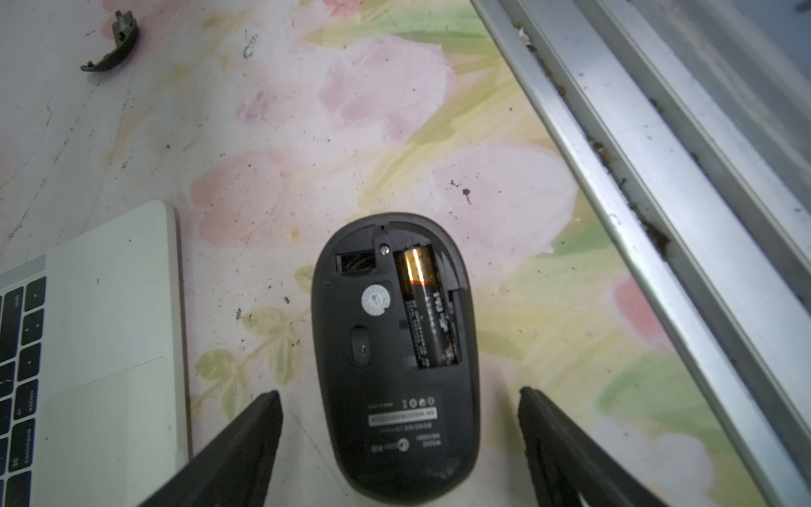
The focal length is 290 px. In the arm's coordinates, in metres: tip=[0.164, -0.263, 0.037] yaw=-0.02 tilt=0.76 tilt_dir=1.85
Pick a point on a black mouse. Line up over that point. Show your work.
Black mouse: at (390, 351)
Where the gripper would land: (400, 407)
Error right in the image ~ -0.003 m
Error up in the image ~ 0.016 m
Image right, in the arm's axes = (cos(yaw), sin(yaw)) = (cos(-0.02), sin(-0.02)) = (1.000, -0.020)
Image up, in the arm's axes = (-sin(yaw), cos(yaw)) = (0.020, 1.000)
Move = error right * image right + error up * image up = -0.003 * (1.000, -0.020) + 0.016 * (0.020, 1.000) = (-0.003, 0.016) m
Goal = tip + move = (0.164, -0.263) + (-0.003, 0.016) = (0.161, -0.247) m
Length of the move = sqrt((-0.003)**2 + 0.016**2) = 0.016 m
Lined up before moving (within 0.02 m)? 0.016 < 0.02, so yes
